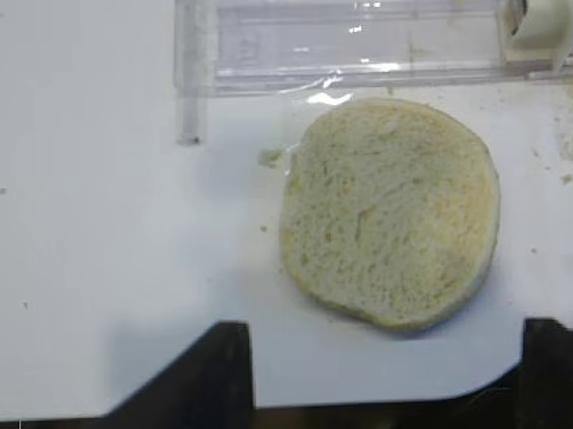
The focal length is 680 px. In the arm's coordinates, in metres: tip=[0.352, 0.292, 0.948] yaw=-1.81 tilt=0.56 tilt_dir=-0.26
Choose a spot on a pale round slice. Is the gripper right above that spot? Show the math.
Pale round slice: at (390, 208)
Where the gripper would land: (377, 354)
Offset right in the image ≈ 0.005 m
Offset up in the image ≈ 0.054 m
Image right, in the arm's axes = (cos(yaw), sin(yaw)) = (cos(-1.81), sin(-1.81)) = (-0.237, -0.972)
Image up, in the arm's axes = (-sin(yaw), cos(yaw)) = (0.972, -0.237)
Move = offset right × image right + offset up × image up = 0.005 × (-0.237, -0.972) + 0.054 × (0.972, -0.237) = (0.051, -0.018) m
Target = tip + move = (0.352, 0.292) + (0.051, -0.018) = (0.403, 0.274) m
Length of the move = √(0.051² + (-0.018)²) = 0.054 m
Lined up (within 0.02 m)? 0.054 ≥ 0.02, so no
